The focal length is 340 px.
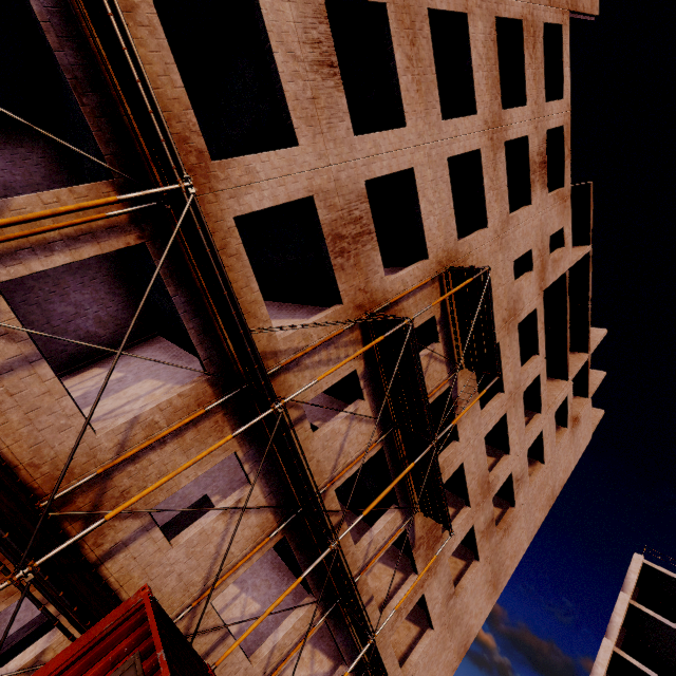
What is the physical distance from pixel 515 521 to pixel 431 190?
19.3 m

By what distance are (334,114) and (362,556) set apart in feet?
43.5

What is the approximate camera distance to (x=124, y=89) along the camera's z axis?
5258 millimetres

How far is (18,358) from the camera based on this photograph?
17.6 feet

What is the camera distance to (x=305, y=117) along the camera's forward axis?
311 inches

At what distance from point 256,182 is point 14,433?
6.31m

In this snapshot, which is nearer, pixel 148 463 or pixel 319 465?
pixel 148 463

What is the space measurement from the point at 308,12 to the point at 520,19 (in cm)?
1056

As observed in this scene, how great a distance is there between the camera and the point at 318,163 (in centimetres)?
827

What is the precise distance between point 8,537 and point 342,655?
11.8m

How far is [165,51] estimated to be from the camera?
602cm

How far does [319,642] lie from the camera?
13.0 metres

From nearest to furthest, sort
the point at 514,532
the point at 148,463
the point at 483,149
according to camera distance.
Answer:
the point at 148,463 → the point at 483,149 → the point at 514,532

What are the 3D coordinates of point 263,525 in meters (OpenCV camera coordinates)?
(-1.92, 4.83, 8.71)

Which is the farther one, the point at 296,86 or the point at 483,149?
the point at 483,149

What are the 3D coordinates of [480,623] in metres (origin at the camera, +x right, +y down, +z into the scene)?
(7.78, 15.65, 18.52)

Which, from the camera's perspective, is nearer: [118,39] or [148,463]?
[118,39]

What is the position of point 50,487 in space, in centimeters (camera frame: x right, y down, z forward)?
(-497, 258, 584)

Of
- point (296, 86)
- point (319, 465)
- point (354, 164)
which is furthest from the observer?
point (319, 465)

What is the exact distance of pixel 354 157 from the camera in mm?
8938

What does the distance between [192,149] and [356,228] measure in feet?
14.4

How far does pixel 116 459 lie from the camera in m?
6.21

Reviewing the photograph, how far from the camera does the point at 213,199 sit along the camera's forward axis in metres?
6.87
